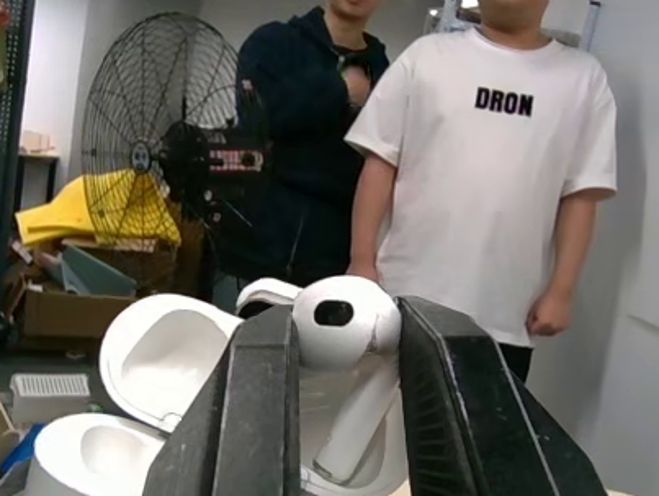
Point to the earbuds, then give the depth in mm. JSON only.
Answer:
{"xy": [345, 318], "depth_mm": 100}

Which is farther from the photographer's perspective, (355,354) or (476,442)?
(355,354)

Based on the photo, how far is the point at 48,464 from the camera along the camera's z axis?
10.8 cm

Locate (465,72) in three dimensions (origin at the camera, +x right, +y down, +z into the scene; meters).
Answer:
(0.286, -0.368, 1.392)

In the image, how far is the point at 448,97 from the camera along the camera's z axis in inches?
54.25

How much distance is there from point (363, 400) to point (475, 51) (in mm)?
1406

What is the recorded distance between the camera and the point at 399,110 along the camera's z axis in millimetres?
1419

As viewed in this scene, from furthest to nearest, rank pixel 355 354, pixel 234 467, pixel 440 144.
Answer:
pixel 440 144 → pixel 355 354 → pixel 234 467

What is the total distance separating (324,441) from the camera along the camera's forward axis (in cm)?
11.6

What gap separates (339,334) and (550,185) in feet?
4.59

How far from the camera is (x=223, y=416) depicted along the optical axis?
0.224ft

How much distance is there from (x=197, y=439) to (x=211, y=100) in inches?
44.68

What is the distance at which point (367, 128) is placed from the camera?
142.9 cm

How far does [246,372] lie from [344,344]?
0.03 m

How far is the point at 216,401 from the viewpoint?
0.07 metres

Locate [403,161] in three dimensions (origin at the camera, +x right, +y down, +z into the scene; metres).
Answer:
(0.160, -0.187, 1.425)

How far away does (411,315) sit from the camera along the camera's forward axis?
3.70 inches

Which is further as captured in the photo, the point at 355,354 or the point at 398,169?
the point at 398,169
